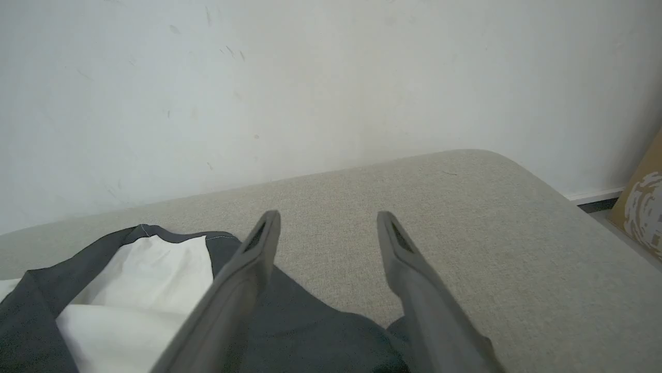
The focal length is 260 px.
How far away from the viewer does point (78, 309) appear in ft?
0.82

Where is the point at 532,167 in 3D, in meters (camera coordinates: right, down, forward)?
(0.497, -0.044, 0.603)

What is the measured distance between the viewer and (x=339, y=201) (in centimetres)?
35.9

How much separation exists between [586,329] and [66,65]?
2.575ft

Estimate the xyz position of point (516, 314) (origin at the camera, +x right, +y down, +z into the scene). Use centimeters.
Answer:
(15.2, 10.4, 20.0)

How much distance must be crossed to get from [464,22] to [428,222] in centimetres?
37.1

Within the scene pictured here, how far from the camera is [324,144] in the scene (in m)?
0.55

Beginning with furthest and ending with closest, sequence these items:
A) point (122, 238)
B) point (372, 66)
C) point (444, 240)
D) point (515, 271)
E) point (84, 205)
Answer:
point (84, 205) > point (372, 66) > point (122, 238) > point (444, 240) > point (515, 271)

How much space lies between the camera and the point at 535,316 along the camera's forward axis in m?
0.20

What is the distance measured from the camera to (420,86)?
0.49 m

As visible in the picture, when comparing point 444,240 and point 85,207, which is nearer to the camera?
point 444,240

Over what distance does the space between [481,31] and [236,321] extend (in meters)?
0.57

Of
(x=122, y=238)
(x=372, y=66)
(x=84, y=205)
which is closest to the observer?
(x=122, y=238)

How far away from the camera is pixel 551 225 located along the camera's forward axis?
0.27 metres

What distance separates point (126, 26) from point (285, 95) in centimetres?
27.9

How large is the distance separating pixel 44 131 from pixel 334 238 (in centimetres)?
65.6

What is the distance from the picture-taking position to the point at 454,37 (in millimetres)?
444

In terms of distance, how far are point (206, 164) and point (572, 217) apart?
62.2cm

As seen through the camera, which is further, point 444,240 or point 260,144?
point 260,144

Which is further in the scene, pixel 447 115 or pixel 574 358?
pixel 447 115

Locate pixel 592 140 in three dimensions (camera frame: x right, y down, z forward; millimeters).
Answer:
(626, -108, 573)

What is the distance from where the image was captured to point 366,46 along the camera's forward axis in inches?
17.59

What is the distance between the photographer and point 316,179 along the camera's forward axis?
42.6cm
